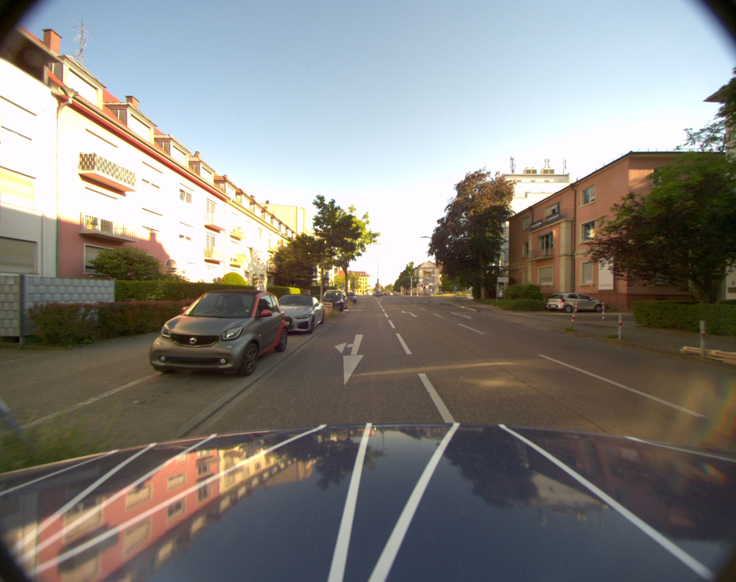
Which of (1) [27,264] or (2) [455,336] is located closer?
(2) [455,336]

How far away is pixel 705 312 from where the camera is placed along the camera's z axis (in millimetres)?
8479

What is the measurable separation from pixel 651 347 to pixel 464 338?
5.59 meters

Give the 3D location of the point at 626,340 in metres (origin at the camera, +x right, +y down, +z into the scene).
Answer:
(9.27, 1.67, 9.34)

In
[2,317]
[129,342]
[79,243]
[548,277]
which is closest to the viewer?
[2,317]

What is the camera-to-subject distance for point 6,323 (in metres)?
5.97

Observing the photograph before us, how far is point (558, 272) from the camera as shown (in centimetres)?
2490

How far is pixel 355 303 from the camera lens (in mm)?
34008

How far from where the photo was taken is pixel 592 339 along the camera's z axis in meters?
9.53

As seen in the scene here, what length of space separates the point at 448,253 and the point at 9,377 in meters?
33.6

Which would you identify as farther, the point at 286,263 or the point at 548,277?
the point at 286,263

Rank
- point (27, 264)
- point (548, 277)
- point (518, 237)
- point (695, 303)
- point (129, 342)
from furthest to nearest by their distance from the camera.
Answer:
1. point (518, 237)
2. point (548, 277)
3. point (27, 264)
4. point (695, 303)
5. point (129, 342)

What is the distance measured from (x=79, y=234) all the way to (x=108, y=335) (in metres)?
9.96

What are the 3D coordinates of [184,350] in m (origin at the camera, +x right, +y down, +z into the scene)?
(-3.13, 0.96, 4.38)

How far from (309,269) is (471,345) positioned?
3292 cm

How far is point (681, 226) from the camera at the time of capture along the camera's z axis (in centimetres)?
903

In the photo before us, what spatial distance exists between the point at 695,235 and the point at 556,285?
1723cm

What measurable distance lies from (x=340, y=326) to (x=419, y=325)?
3.77 meters

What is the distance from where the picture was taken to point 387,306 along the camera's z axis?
26448 millimetres

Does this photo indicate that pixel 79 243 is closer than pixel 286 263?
Yes

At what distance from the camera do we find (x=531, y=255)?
28879 mm

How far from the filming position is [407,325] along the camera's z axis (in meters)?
12.3

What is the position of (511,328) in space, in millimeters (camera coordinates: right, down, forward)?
(6787, 1668, 12330)
